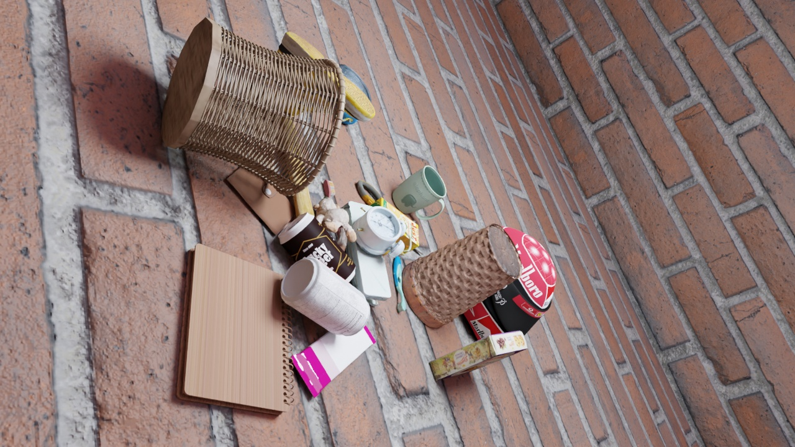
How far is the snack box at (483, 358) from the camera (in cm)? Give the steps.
Opposite edges: (432, 373), (524, 336)
Actual size: about 19.6 cm
Size in pixels = sqrt((524 - 432)^2 + (373 - 336)^2) = 99 px
Focal length: about 570 px
Distance = focal length * actual size / size in pixels = 570 * 19.6 / 99 = 112.8 cm
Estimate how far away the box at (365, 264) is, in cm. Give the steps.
Opposite edges: (354, 201), (374, 305)
Actual size: about 19.9 cm
Size in pixels = sqrt((374 - 354)^2 + (305 - 201)^2) = 106 px
Distance = focal length * actual size / size in pixels = 570 * 19.9 / 106 = 107.0 cm
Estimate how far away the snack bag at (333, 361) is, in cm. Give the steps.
Opposite edges: (301, 378), (371, 332)
Actual size: about 13.3 cm
Size in pixels = sqrt((371 - 301)^2 + (378 - 332)^2) = 84 px
Distance = focal length * actual size / size in pixels = 570 * 13.3 / 84 = 90.2 cm
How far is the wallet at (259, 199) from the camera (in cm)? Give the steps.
Opposite edges: (238, 167), (287, 223)
Actual size: about 12.3 cm
Size in pixels = sqrt((287 - 238)^2 + (223 - 167)^2) = 74 px
Distance = focal length * actual size / size in pixels = 570 * 12.3 / 74 = 94.7 cm
